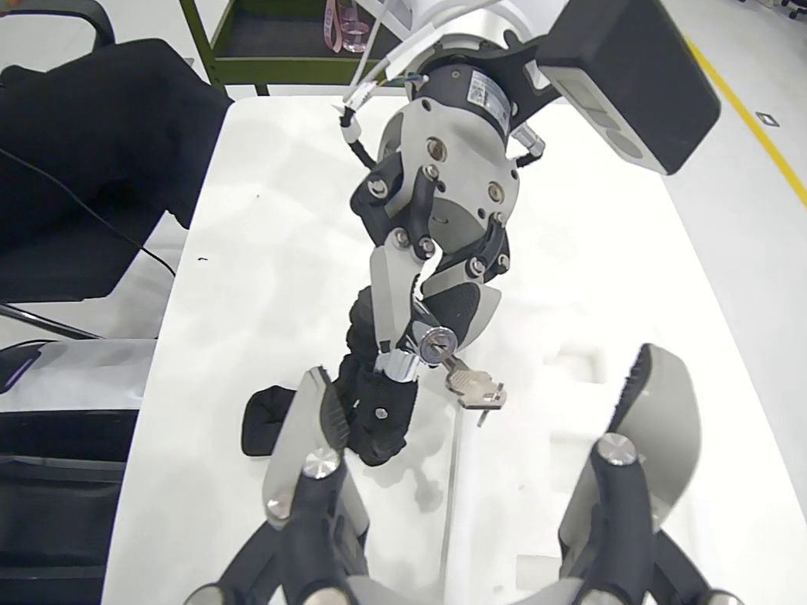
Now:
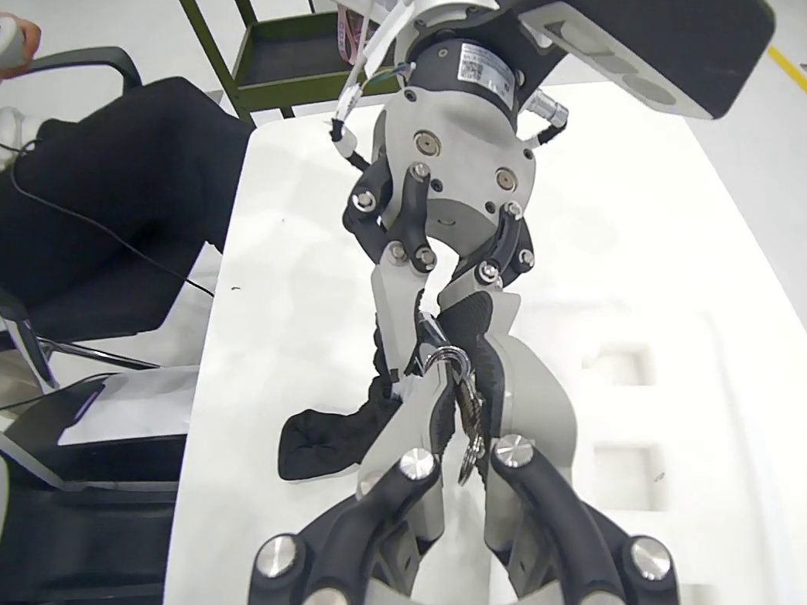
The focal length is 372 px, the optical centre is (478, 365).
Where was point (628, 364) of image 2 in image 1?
[584, 364]
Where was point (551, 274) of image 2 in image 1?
[521, 276]
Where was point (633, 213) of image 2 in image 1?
[598, 229]
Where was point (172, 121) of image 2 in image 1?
[149, 84]
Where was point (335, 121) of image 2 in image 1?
[348, 109]
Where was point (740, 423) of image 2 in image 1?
hidden
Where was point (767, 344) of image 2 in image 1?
[705, 357]
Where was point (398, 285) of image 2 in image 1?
[398, 266]
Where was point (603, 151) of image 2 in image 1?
[575, 170]
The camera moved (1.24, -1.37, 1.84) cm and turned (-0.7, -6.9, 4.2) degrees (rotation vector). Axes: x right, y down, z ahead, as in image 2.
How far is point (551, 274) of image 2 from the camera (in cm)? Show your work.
Match in image 1: (521, 276)
Lens distortion: small
Without the rotation = (521, 276) rotated by (0.7, 6.9, -4.2) degrees = (560, 265)
Disparity in x = 560 - 551 = 9 px, too small to triangulate
Depth by eye ~ 38.7 cm
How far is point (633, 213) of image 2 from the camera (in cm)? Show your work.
Match in image 1: (598, 229)
Lens distortion: small
Without the rotation = (598, 229) rotated by (0.7, 6.9, -4.2) degrees = (639, 207)
Disparity in x = 639 - 633 = 6 px, too small to triangulate
Depth by eye ~ 41.7 cm
